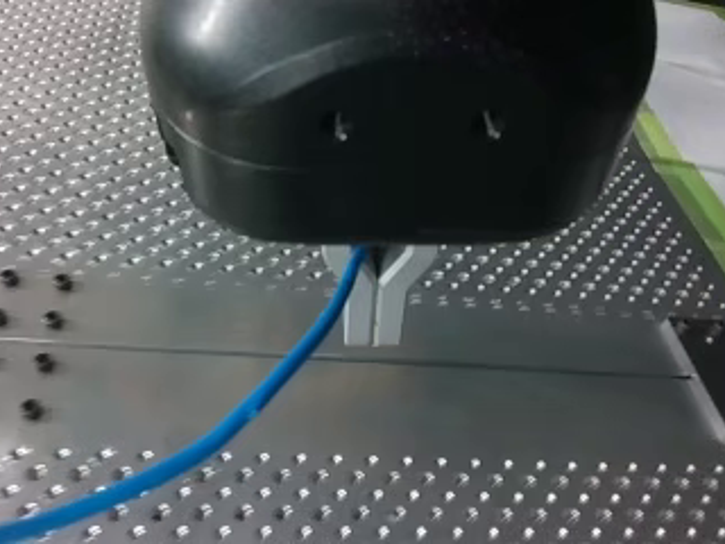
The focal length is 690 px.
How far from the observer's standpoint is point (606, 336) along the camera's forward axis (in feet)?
1.61

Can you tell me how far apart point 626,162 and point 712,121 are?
191mm

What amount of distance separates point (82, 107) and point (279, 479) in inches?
13.66

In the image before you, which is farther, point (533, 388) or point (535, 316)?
point (535, 316)

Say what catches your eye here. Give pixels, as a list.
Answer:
- blue cable (288, 375)

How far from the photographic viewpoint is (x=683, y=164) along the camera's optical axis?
69.6 cm

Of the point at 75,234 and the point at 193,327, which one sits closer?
the point at 193,327

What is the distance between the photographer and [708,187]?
0.68 m

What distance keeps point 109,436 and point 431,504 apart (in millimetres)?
171

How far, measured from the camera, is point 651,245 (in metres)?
0.58

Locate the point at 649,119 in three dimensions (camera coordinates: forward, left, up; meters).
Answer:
(0.750, -0.300, 0.160)

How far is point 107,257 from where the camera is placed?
0.43 meters

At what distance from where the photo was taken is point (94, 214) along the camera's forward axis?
1.493 ft

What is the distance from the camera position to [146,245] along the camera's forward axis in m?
0.45

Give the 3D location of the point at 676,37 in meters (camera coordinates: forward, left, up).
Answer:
(0.950, -0.414, 0.310)

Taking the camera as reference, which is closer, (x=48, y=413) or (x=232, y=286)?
(x=48, y=413)

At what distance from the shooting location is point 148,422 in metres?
0.36

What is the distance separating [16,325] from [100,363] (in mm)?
54
